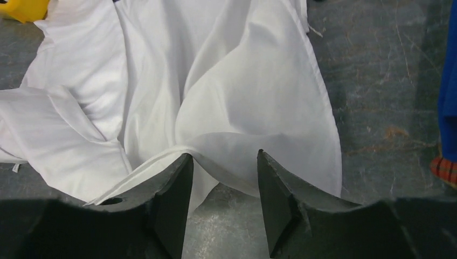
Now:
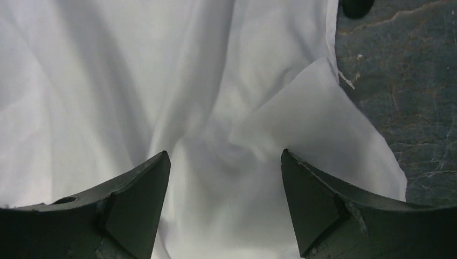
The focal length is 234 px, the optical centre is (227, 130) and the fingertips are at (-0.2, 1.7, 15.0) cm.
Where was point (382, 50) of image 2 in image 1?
[338, 14]
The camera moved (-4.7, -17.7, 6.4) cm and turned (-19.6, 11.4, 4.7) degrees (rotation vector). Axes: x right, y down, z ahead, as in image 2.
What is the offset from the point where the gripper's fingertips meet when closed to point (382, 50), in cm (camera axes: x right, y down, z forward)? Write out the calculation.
Match in image 1: (338, 14)
Lens distortion: small
With the camera's turn undone = (338, 14) rotated by (19.6, -11.4, -4.7) degrees = (292, -105)
Shift in y = -105 − 50 = -155 px
Pixels from centre = -105 − 130 = -235 px
Depth = (focal length × move down − pixels from centre × move ahead) / shift = (234 × (-17.7) − (-235) × 6.4) / (-155) = (-4141.8 − (-1504)) / (-155) = -2637.8 / (-155) = 17.0 cm
Right of the camera ≈ 11.5 cm
Down from the camera ≈ -5.9 cm
Offset = (right, down, depth) − fingertips = (11.5, -5.9, 17.0) − (-0.2, 1.7, 15.0) = (11.7, -7.6, 2.0) cm
Would the fingertips close on that exact spot? no
